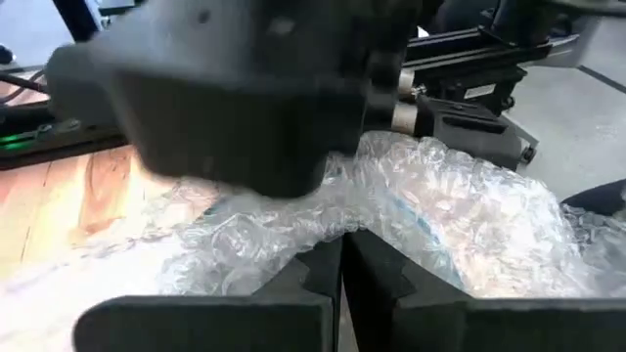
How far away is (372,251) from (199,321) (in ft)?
0.168

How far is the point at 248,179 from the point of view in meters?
0.084

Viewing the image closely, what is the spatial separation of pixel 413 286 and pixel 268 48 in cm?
6.1

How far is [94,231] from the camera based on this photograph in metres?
0.234

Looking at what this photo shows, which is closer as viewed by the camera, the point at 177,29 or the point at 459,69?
the point at 177,29

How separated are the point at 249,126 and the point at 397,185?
7.5 cm

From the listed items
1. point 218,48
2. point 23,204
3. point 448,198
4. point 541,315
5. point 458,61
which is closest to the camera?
point 541,315

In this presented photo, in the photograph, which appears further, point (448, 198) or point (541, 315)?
point (448, 198)

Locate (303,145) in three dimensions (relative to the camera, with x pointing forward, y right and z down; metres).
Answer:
(0.078, -0.003, -0.008)

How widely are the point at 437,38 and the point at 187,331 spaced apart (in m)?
0.432

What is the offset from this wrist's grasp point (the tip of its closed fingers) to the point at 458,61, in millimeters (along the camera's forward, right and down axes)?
(262, 158, -159)

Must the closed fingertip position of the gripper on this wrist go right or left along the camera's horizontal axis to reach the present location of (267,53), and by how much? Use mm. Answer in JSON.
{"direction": "left", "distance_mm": 21}

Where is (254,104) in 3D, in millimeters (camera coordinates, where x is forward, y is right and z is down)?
(70, -13, -17)

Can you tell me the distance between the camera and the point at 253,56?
73mm

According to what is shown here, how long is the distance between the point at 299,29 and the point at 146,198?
22.9 centimetres

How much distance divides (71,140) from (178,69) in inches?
11.22

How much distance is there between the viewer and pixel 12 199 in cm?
25.4

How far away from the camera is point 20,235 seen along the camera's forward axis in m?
0.233

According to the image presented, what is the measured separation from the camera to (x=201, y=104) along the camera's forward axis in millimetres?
72

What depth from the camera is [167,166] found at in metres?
0.085

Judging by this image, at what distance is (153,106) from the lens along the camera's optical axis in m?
0.074

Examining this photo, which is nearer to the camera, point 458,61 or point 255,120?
point 255,120

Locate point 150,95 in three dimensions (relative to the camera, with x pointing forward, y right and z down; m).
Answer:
(0.072, -0.038, -0.019)

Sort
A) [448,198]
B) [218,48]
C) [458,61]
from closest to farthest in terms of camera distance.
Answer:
[218,48] → [448,198] → [458,61]

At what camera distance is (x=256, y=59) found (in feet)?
0.238

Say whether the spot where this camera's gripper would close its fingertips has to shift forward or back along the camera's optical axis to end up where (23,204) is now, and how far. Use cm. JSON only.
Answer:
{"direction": "forward", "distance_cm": 14.2}

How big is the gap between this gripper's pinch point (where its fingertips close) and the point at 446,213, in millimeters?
52
